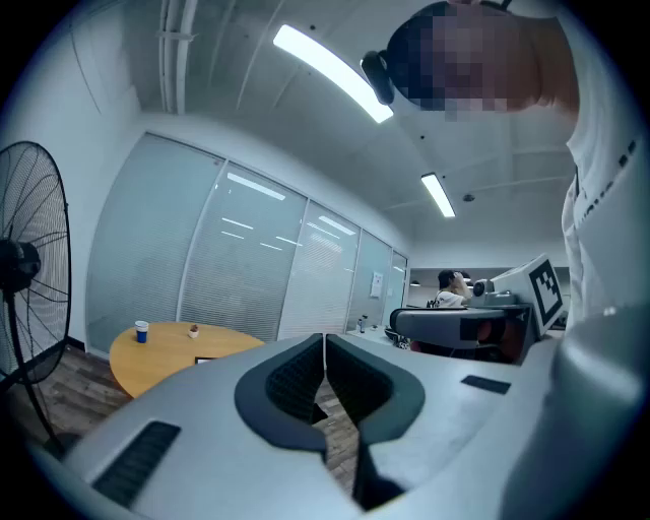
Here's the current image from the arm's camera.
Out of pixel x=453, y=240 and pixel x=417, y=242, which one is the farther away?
Pixel x=417, y=242.
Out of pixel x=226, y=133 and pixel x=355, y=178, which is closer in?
Pixel x=226, y=133.
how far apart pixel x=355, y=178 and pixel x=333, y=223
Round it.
Roughly 4 ft.
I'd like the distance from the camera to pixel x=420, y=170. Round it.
Roughly 8 ft.
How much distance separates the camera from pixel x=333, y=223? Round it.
Roughly 8 ft.
